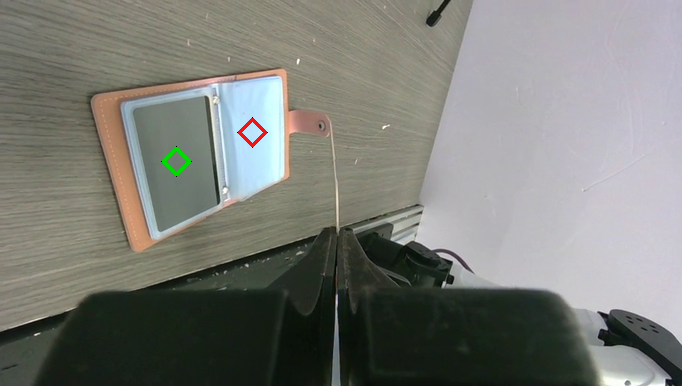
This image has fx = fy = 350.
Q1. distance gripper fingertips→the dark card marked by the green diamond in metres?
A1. 0.141 m

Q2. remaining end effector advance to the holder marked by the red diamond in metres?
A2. 0.139 m

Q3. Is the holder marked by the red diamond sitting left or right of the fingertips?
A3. left

